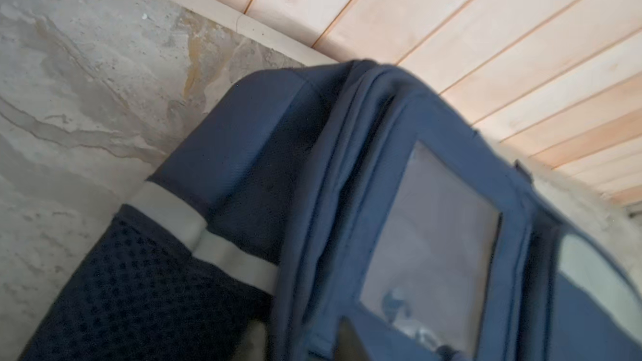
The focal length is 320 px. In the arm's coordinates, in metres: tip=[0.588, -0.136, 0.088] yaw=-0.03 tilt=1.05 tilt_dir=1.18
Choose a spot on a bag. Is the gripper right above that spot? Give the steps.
Bag: pixel (331, 203)
Spot straight below the gripper: (296, 336)
Offset right in the image: about 0.013 m
Offset up in the image: about 0.038 m
Image right, in the arm's axes = (cos(yaw), sin(yaw)) = (cos(-0.03), sin(-0.03)) = (1.000, -0.030)
Image up, in the arm's axes = (-sin(yaw), cos(yaw)) = (0.030, 1.000)
Move = offset right * image right + offset up * image up = 0.013 * (1.000, -0.030) + 0.038 * (0.030, 1.000) = (0.014, 0.038) m
Target = tip + move = (0.588, -0.136) + (0.014, 0.038) = (0.602, -0.098) m
Distance to move = sqrt(0.014^2 + 0.038^2) = 0.040 m
Lined up (within 0.02 m)? 0.040 >= 0.02, so no
